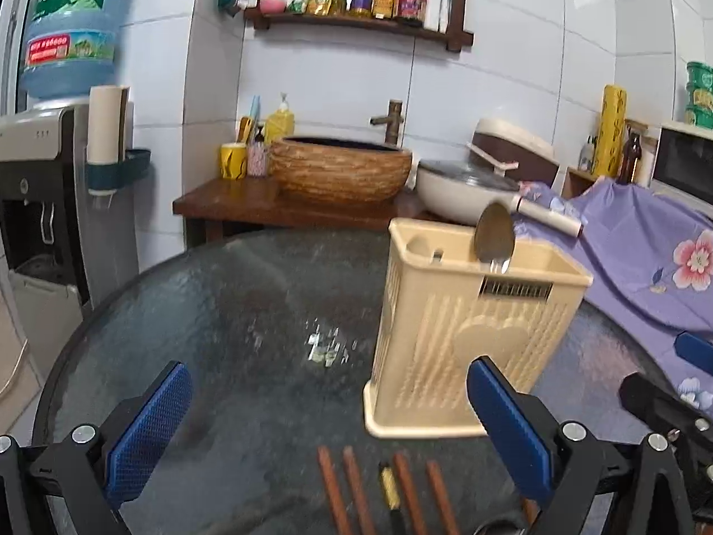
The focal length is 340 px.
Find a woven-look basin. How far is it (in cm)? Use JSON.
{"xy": [323, 170], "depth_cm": 75.9}
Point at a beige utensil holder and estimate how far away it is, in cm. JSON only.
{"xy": [447, 314], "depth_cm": 19.5}
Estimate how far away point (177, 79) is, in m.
0.704
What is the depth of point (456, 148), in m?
1.113
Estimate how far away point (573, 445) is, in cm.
5.5
